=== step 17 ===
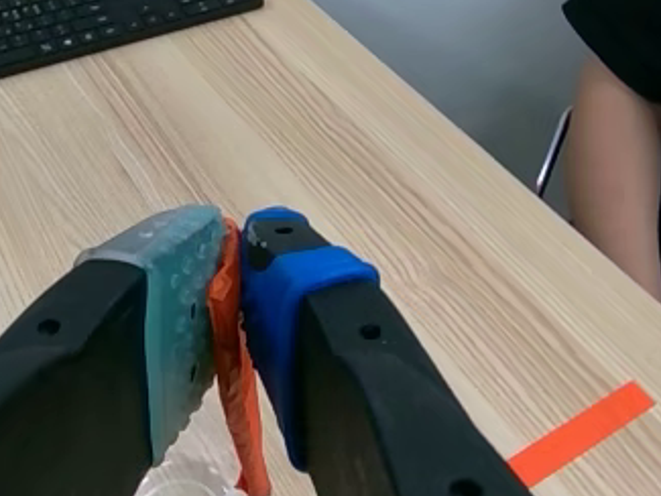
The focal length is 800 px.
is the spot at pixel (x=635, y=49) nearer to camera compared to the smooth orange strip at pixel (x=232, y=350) Nope.
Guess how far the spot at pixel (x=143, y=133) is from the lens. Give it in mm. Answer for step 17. 646
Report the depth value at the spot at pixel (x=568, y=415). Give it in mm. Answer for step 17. 492
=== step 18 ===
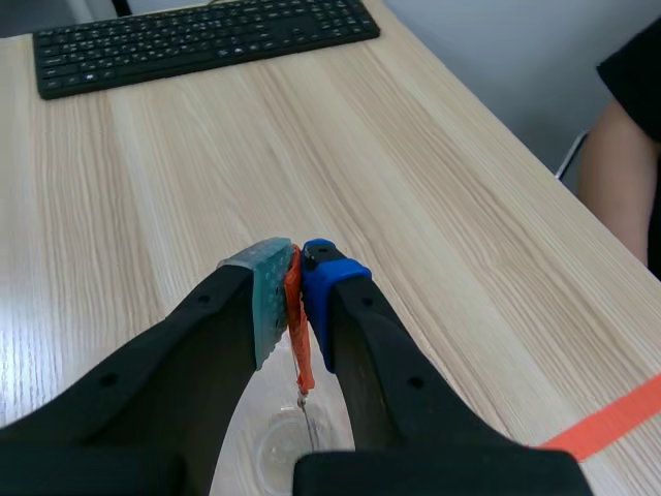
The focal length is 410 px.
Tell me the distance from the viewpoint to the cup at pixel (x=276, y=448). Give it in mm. 271
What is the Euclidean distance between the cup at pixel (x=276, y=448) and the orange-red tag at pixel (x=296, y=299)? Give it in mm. 191
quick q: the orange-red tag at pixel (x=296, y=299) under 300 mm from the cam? Yep.
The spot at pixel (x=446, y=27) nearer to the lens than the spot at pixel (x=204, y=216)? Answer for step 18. Nope.
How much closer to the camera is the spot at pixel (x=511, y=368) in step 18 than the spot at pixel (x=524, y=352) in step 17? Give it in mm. 213
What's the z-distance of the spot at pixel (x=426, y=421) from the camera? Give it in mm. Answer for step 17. 75
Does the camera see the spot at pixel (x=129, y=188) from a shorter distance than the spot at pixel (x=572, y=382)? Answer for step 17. Nope.
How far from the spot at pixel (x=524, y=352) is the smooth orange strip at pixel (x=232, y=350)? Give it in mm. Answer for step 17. 423
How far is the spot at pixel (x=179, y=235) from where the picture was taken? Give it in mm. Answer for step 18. 361
